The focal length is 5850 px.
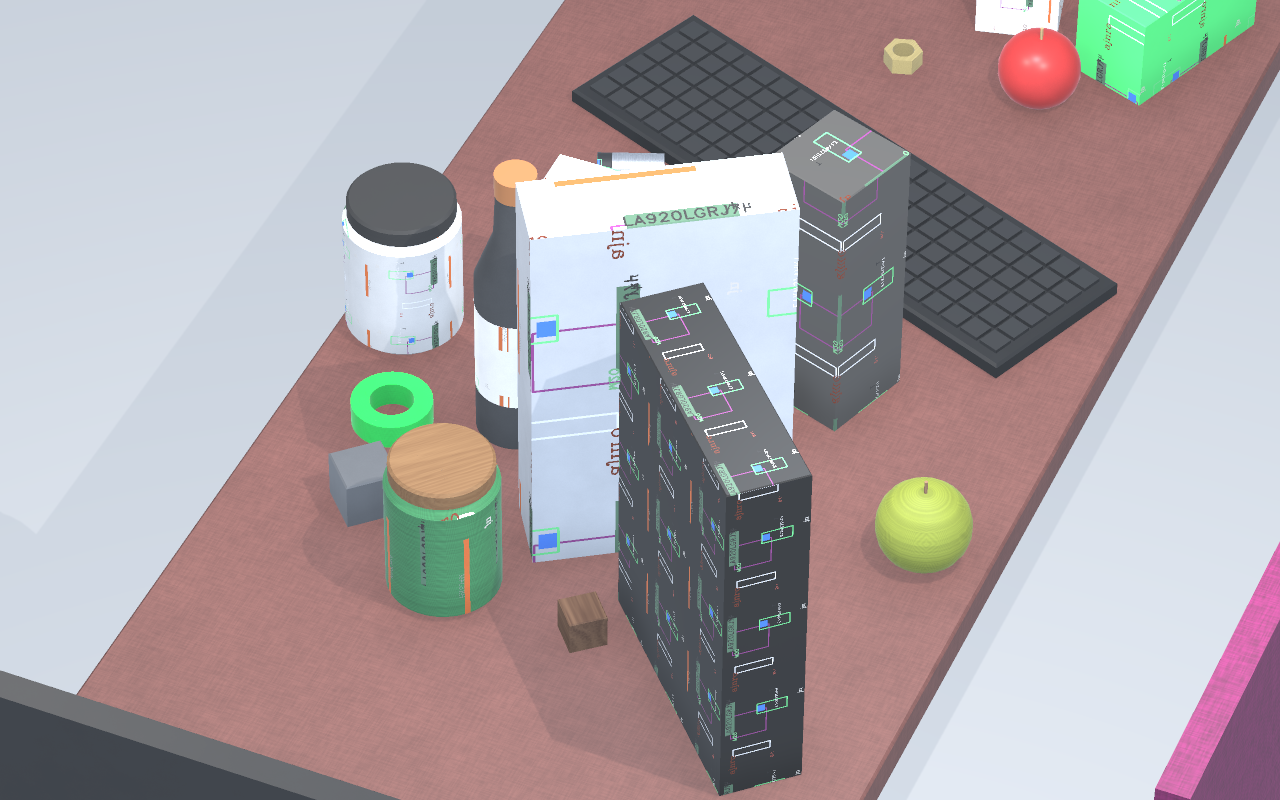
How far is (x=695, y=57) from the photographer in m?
4.43

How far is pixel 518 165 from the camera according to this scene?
400.5 centimetres

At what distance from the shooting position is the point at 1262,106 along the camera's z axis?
5445 mm

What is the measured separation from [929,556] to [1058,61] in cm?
52.6

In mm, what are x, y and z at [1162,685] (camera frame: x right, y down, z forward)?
(437, 239, 4890)

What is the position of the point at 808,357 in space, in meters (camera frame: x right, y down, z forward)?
(0.119, -0.030, 4.123)

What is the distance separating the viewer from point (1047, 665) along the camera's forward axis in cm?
490.6

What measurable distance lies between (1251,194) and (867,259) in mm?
1351

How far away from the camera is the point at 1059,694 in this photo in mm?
4882

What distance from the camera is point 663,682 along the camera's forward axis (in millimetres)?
3956

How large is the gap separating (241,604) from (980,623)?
108.3cm

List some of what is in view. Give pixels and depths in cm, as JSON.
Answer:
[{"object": "keyboard", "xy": [952, 230], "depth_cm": 428.8}, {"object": "cube", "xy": [358, 482], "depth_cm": 405.2}]

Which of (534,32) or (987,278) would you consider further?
(534,32)

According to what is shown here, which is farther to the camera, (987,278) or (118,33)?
(118,33)

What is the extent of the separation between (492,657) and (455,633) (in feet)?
0.11

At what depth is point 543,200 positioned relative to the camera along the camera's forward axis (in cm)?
387.5

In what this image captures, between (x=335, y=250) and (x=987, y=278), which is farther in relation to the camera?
(x=335, y=250)

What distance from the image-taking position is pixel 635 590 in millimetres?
3970
